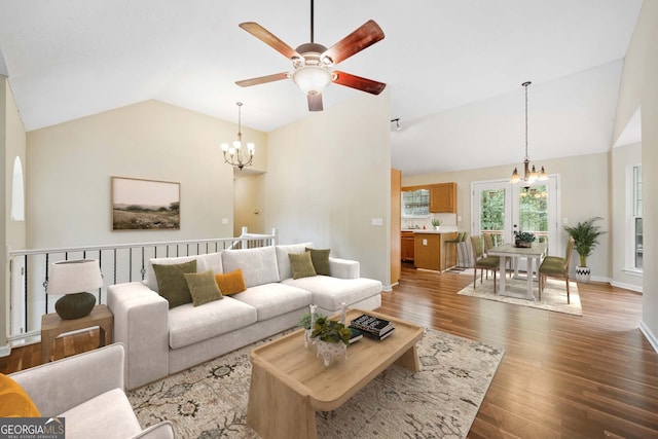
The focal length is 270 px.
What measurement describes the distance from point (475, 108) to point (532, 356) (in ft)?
14.6

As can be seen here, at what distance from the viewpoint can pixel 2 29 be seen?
1786mm

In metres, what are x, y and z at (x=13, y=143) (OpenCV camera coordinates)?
(-3.34, -0.81, 2.86)

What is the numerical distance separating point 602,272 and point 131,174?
29.5 feet

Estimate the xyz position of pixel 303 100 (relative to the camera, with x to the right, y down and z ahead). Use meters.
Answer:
(-0.46, -2.20, 4.98)

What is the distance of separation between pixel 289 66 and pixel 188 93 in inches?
83.4

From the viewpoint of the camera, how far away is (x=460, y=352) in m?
2.52

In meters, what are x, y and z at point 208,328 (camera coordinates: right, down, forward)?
(-1.01, 0.91, 2.26)

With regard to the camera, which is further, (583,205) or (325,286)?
(583,205)

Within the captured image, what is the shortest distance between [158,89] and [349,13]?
349 cm

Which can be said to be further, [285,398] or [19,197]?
[19,197]

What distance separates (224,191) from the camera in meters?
6.03

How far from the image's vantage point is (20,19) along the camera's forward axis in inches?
69.1

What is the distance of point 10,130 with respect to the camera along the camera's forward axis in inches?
104

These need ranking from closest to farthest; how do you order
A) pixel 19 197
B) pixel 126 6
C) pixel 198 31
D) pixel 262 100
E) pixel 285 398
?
pixel 285 398
pixel 126 6
pixel 198 31
pixel 19 197
pixel 262 100

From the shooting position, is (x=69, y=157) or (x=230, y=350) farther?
(x=69, y=157)

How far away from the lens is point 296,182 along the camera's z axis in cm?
607

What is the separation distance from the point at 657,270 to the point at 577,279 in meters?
3.35

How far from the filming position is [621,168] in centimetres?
485

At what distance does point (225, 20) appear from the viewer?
2.90m

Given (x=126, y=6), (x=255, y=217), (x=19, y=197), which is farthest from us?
(x=255, y=217)

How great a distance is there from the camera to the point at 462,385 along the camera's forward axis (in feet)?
6.63

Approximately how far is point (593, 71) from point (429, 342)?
4524 mm
